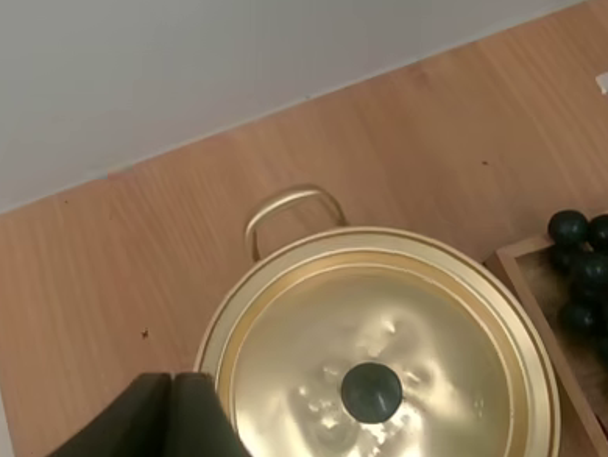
**Tell me how far into the scene pixel x=61, y=300 sits, measured from the camera. Measure in cm. No need to be exact. Say it as you would aloud.**
thirty-nine centimetres

**Could you estimate how far the pot lid located at x=381, y=390 is from the camera? Measure in cm. No need to be exact. Say it as you would aloud.**
twenty-seven centimetres

**depth from camera for pixel x=242, y=300
Measure in cm. No need to be exact. Say it as you would aloud.**
thirty-one centimetres

